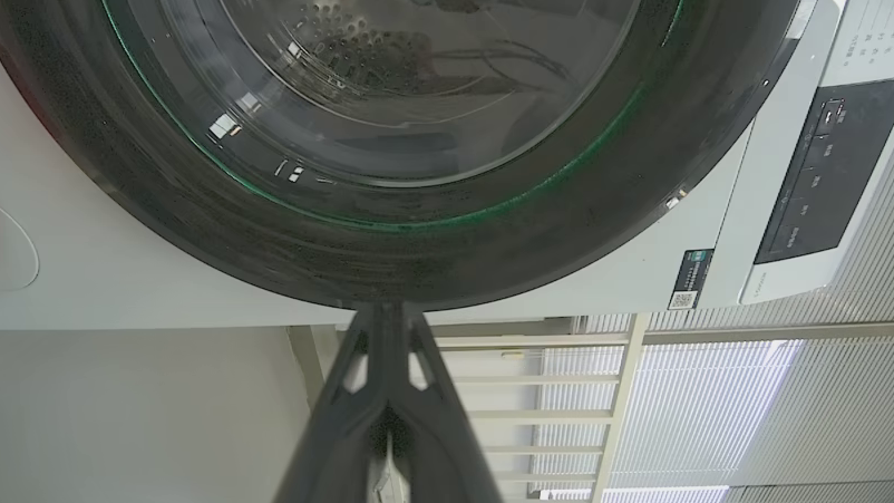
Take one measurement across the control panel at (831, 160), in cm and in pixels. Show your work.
Actual size ≈ 15.4 cm
Opposite edges: (790, 258), (866, 82)
Size in pixels = √((866 − 790)² + (258 − 82)²) = 192 px
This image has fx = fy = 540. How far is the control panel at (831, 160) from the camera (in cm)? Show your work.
Depth = focal length × actual size ÷ size in pixels = 540 × 15.4 ÷ 192 = 43.3 cm
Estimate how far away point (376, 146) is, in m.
0.407
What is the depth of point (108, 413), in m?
0.777
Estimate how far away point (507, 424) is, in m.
1.924
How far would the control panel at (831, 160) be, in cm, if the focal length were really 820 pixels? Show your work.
Depth = focal length × actual size ÷ size in pixels = 820 × 15.4 ÷ 192 = 65.8 cm
